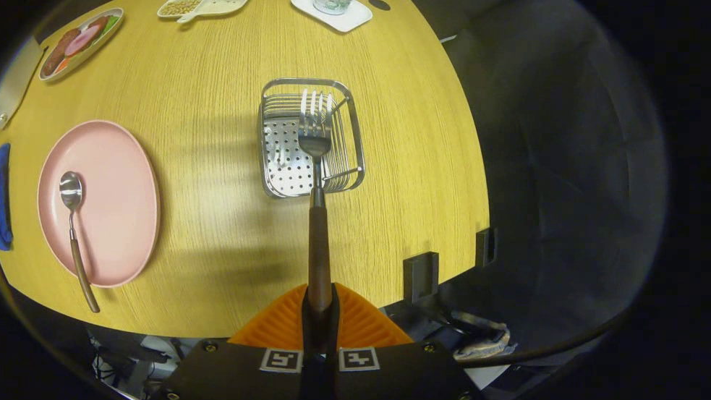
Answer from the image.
| farther from camera (pixel (368, 61) vs the pink plate located at (124, 193)) | pixel (368, 61) |
| the wooden table located at (218, 84) observed depth | 9 in |
| pixel (294, 247) distance from viewpoint | 10 in |
| farther item, pixel (375, 124) vs pixel (274, 209) | pixel (375, 124) |
